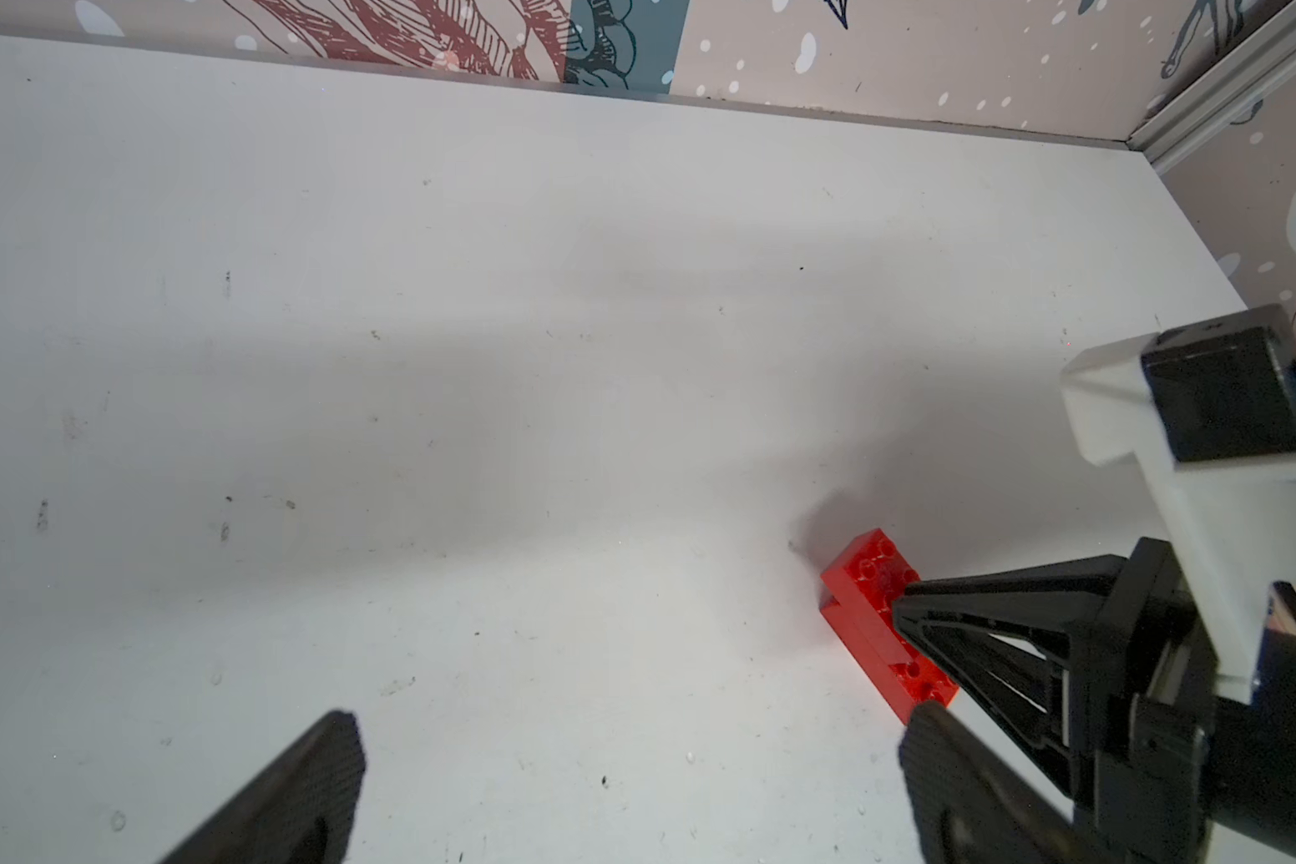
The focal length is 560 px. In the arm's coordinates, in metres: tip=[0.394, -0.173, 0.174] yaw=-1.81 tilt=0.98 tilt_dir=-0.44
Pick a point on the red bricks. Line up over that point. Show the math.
Red bricks: at (883, 624)
Where the gripper would land: (519, 728)
Offset right in the image: about 0.156 m
Offset up in the image: about 0.038 m
Image right, in the arm's axes = (cos(yaw), sin(yaw)) = (cos(-1.81), sin(-1.81)) = (-0.237, -0.972)
Image up, in the arm's axes = (-sin(yaw), cos(yaw)) = (0.972, -0.237)
Move = offset right * image right + offset up * image up = 0.156 * (-0.237, -0.972) + 0.038 * (0.972, -0.237) = (0.000, -0.161) m
New position = tip + move = (0.394, -0.173) + (0.000, -0.161) = (0.394, -0.334) m
Length of the move = sqrt(0.000^2 + (-0.161)^2) = 0.161 m
Lined up to begin with (within 0.02 m)? 0.161 >= 0.02, so no
